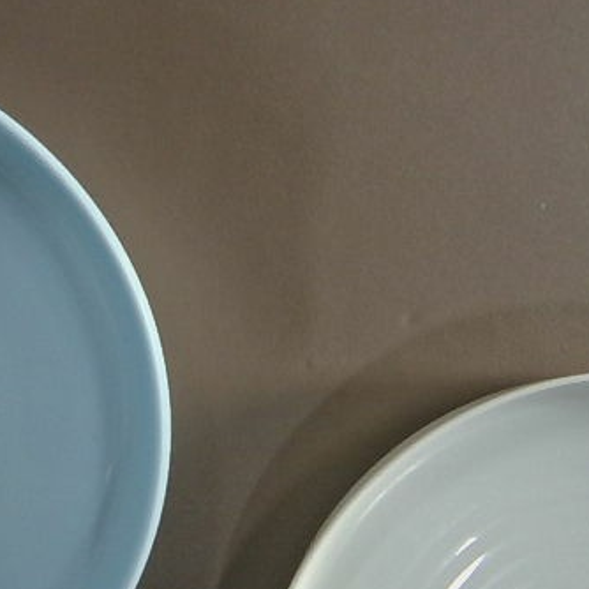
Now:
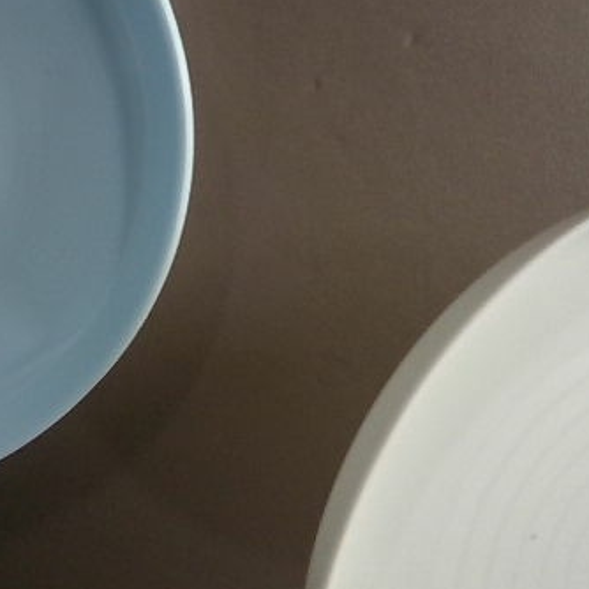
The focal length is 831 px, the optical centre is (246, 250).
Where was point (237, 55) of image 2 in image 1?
[231, 333]
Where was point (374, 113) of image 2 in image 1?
[370, 389]
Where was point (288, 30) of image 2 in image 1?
[283, 310]
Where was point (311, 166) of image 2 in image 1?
[304, 441]
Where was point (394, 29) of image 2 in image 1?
[390, 307]
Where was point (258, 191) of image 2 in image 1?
[249, 465]
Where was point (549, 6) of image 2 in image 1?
[550, 284]
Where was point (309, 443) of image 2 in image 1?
out of view
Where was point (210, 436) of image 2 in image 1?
out of view
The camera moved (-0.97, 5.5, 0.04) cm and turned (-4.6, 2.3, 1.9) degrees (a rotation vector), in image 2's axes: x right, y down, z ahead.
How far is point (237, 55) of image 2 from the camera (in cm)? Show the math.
In image 1: (231, 333)
Lens distortion: small
With the camera's turn undone = (231, 333) rotated by (4.6, -2.3, -1.9) degrees = (199, 267)
Disparity in y = 267 - 55 = 212 px
Pixels from centre = 267 - 250 = 17 px
Depth = (focal length * move down - pixels from centre * move ahead) / disparity = (831 * 5.5 - 17 * 0.04) / 212 = (4570.5 - 0.68) / 212 = 4569.82 / 212 = 21.6 cm
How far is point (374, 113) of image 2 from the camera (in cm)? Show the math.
In image 1: (370, 389)
Lens distortion: small
With the camera's turn undone = (370, 389) rotated by (4.6, -2.3, -1.9) degrees = (338, 317)
Disparity in y = 317 - 113 = 204 px
Pixels from centre = 317 - 250 = 67 px
Depth = (focal length * move down - pixels from centre * move ahead) / disparity = (831 * 5.5 - 67 * 0.04) / 204 = (4570.5 - 2.68) / 204 = 4567.82 / 204 = 22.4 cm
